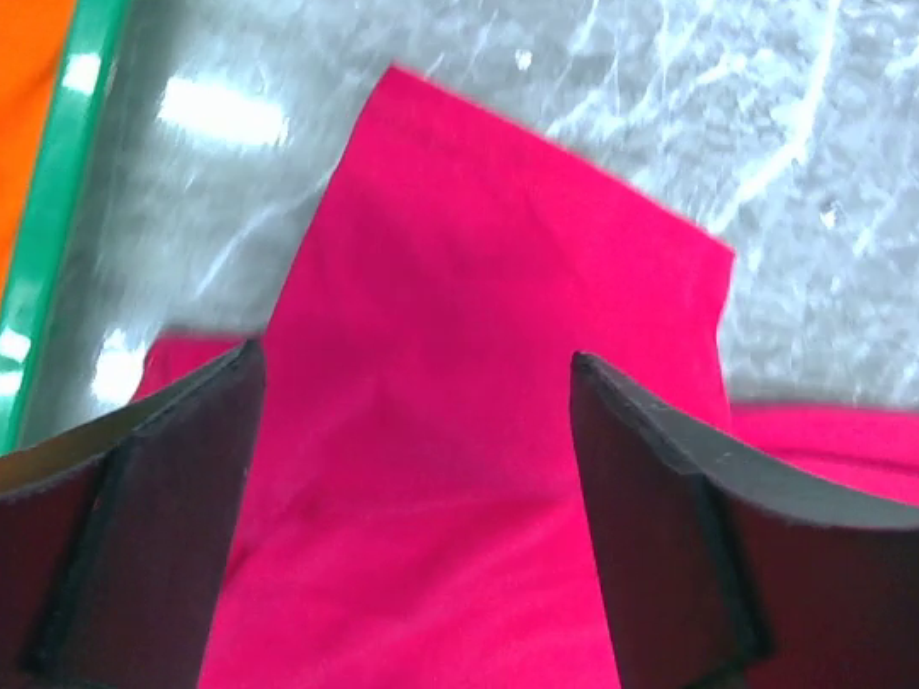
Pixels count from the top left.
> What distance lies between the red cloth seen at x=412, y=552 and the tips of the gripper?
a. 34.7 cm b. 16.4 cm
b.
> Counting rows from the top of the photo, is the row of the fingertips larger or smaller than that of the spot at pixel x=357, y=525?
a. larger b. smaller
b.
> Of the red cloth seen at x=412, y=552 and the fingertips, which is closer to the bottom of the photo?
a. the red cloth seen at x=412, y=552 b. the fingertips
a.
